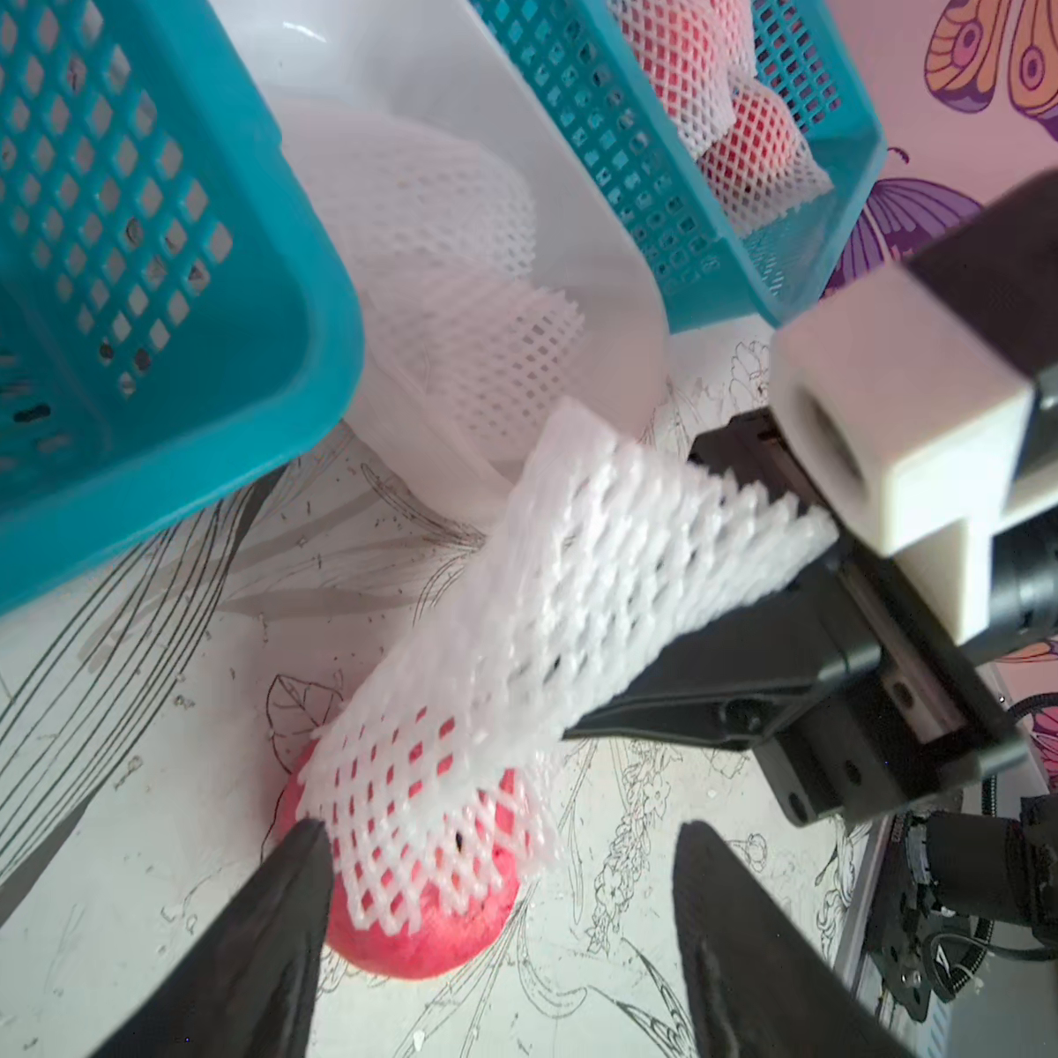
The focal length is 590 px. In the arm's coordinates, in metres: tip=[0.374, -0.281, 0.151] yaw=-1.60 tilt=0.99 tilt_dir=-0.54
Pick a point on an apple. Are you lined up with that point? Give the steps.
Apple: at (422, 935)
Where the gripper would land, going straight down: (376, 824)
Error right in the picture: about 0.025 m
Error up in the picture: about -0.027 m
Picture right, in the arm's axes = (cos(yaw), sin(yaw)) = (cos(-1.60), sin(-1.60)) = (-0.029, -1.000)
Picture up, in the arm's axes = (-sin(yaw), cos(yaw)) = (1.000, -0.029)
Move = error right * picture right + error up * picture up = 0.025 * (-0.029, -1.000) + (-0.027) * (1.000, -0.029) = (-0.028, -0.024) m
Target = tip + move = (0.374, -0.281) + (-0.028, -0.024) = (0.346, -0.305) m
Length of the move = sqrt((-0.028)^2 + (-0.024)^2) = 0.037 m
Lined up (within 0.02 m)? 0.037 >= 0.02, so no
